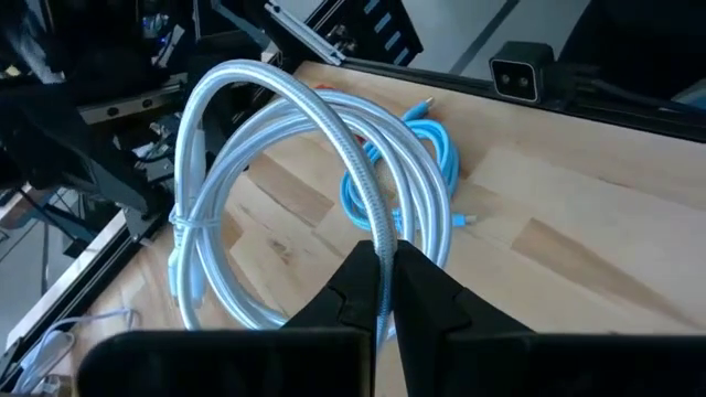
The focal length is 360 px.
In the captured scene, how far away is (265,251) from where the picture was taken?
431 millimetres

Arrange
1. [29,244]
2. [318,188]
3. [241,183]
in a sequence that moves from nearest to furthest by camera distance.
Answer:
[318,188] → [241,183] → [29,244]

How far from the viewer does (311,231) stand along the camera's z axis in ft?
1.341

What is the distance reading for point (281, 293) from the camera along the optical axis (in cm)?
38.2

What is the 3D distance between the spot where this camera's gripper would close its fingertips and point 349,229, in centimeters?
27.1

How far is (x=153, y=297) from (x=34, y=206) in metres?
1.236

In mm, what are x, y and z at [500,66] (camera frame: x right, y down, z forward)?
(130, -122, 319)

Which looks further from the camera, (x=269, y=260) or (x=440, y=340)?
(x=269, y=260)

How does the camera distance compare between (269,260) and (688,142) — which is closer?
(688,142)

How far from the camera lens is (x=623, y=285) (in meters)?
0.230

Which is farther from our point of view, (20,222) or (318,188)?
(20,222)

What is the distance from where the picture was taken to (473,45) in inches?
66.48

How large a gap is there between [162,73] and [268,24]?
423 mm

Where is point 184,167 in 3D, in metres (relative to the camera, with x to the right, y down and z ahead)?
(-0.069, -0.014, 0.144)

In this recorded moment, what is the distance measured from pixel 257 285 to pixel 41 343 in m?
0.366

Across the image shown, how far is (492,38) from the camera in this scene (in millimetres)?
1648

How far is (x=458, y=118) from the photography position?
38.1 cm

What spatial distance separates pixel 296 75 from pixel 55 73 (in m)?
0.473

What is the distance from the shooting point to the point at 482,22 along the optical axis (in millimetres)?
1745

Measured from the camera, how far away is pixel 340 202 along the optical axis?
1.340 ft

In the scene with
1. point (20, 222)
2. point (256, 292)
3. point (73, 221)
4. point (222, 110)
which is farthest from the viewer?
point (73, 221)

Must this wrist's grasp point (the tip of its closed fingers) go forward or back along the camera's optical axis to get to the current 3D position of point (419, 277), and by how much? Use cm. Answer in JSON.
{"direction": "back", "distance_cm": 2.9}

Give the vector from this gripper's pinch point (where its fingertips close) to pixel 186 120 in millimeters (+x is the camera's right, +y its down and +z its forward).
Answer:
(-76, -51, 29)

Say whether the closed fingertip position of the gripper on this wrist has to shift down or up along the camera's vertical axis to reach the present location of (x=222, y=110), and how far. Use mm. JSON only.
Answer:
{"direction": "up", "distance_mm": 76}

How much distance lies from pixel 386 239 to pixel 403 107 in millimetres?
368

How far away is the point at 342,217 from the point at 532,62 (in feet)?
0.760

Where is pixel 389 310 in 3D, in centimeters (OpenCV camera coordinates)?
(0.9, 2.9, 9.5)
